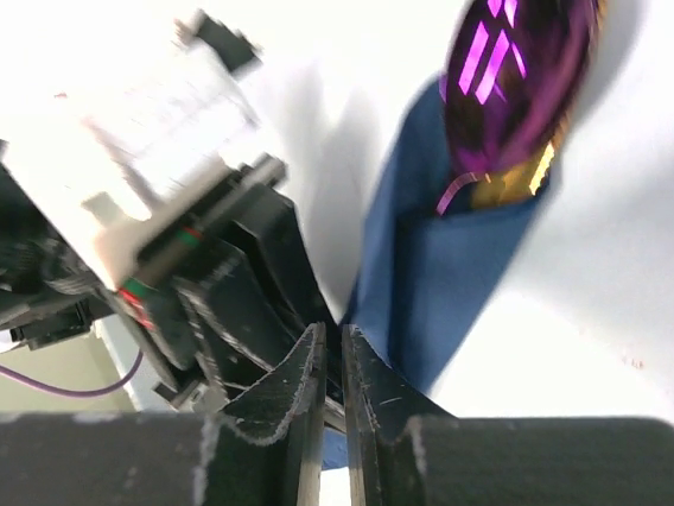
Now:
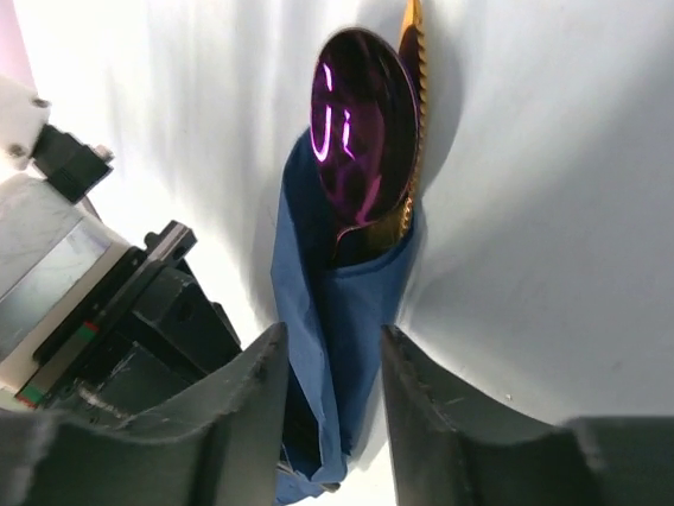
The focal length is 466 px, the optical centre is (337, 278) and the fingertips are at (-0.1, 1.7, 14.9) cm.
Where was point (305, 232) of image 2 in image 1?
[406, 184]
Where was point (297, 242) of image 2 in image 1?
[392, 195]
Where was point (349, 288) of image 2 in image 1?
[445, 243]
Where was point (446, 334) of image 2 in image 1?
[566, 294]
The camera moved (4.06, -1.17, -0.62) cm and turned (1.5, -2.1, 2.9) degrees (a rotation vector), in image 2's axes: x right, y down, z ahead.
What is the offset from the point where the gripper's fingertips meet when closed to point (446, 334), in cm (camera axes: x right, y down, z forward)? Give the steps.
In image 1: (566, 294)
Lens distortion: small
Without the rotation = (566, 294) rotated by (-1.5, 2.1, -2.9) degrees = (589, 294)
Shift in x = 589 − 446 = 143 px
Pixels from centre = 589 − 337 = 252 px
Depth = (focal length × move right − pixels from centre × move ahead) / shift = (466 × 4.06 − 252 × (-0.62)) / 143 = (1891.96 − (-156.24)) / 143 = 2048.2 / 143 = 14.3 cm
Right of the camera = (x − centre x) × depth / focal length = (446 − 337) × 14.3 / 466 = 3.3 cm
Down from the camera = (y − centre y) × depth / focal length = (334 − 278) × 14.3 / 466 = 1.7 cm
From the fingertips = (right, down, depth) − fingertips = (3.3, 1.7, 14.3) − (-0.1, 1.7, 14.9) = (3.4, 0.0, -0.6) cm
Is that point where the fingertips would close? maybe
